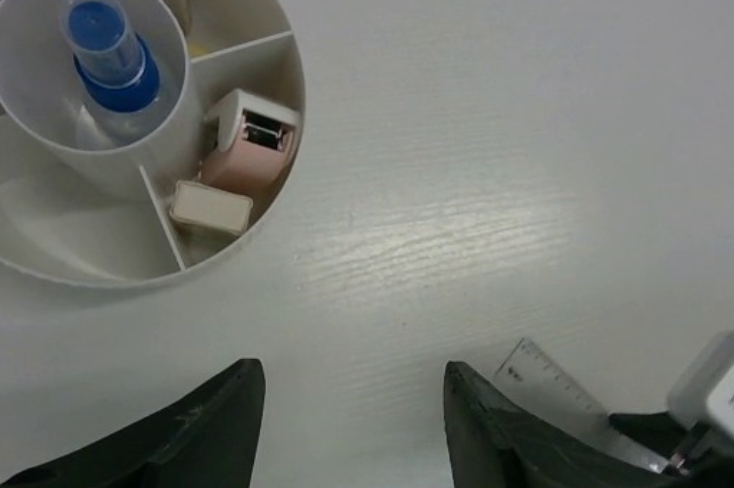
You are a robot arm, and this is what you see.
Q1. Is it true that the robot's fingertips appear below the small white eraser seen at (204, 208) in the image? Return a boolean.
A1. true

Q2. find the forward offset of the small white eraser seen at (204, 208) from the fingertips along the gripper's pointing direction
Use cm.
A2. about 9.1 cm

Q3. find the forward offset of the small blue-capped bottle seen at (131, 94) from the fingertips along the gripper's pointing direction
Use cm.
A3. about 8.2 cm

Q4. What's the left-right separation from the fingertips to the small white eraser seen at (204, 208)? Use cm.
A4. left 6.1 cm

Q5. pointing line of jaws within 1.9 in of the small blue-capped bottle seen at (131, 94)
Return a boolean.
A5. false

